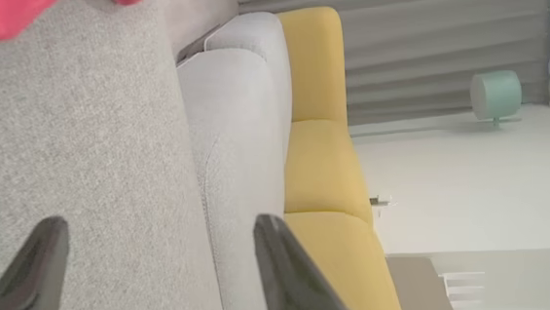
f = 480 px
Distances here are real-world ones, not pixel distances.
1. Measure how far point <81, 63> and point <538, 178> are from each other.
9.4 feet
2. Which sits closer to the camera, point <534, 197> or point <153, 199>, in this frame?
Point <153, 199>
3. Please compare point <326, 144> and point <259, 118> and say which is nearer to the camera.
Point <259, 118>
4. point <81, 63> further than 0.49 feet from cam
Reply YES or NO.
YES
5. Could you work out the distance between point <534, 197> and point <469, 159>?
1.9 feet
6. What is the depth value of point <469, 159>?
10.0 feet
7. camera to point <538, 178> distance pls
8.9 feet
